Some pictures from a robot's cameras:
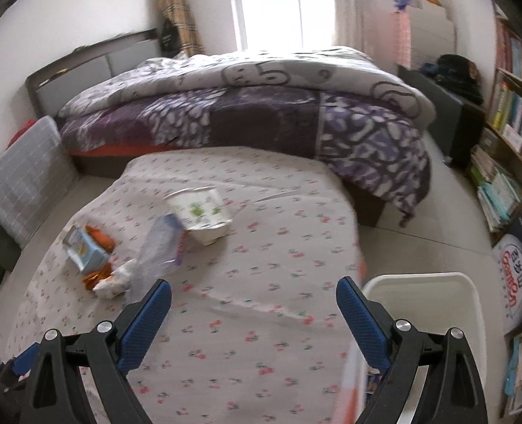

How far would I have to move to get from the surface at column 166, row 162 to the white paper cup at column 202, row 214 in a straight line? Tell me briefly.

About 25.8 centimeters, straight-line.

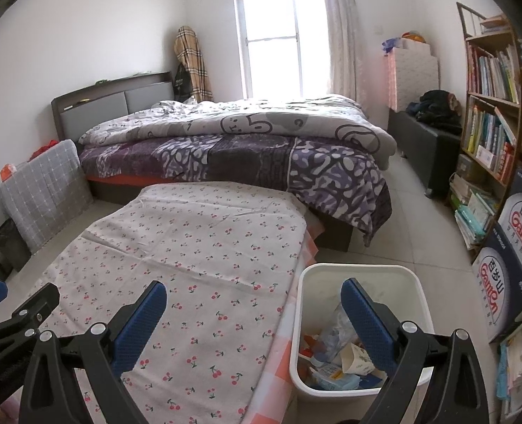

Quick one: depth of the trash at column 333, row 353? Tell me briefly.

Roughly 38.8 centimeters.

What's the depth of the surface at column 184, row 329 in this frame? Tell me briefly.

Roughly 27.1 centimeters from the viewpoint.

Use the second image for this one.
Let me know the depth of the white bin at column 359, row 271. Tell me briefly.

The white bin at column 359, row 271 sits about 35.3 centimeters away.

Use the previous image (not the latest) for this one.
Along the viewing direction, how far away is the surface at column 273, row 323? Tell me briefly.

It's roughly 22.4 centimeters from the lens.

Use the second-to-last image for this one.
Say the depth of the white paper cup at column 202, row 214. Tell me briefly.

30.3 centimeters from the camera.

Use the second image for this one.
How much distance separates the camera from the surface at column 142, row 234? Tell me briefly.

Maybe 46.3 centimeters.

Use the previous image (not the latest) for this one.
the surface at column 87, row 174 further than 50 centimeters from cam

Yep.

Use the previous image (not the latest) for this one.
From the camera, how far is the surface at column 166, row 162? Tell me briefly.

The surface at column 166, row 162 sits about 47.9 centimeters away.

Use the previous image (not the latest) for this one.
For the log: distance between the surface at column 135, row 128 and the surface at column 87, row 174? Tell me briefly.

The distance is about 83.5 centimeters.

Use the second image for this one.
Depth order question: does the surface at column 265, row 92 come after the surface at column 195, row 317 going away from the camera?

Yep.

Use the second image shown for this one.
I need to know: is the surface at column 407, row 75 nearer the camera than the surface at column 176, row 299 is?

Nope.

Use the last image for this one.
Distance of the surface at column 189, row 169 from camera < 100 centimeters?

Yep.

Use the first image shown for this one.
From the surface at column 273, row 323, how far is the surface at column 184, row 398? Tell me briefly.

They're about 13.9 centimeters apart.

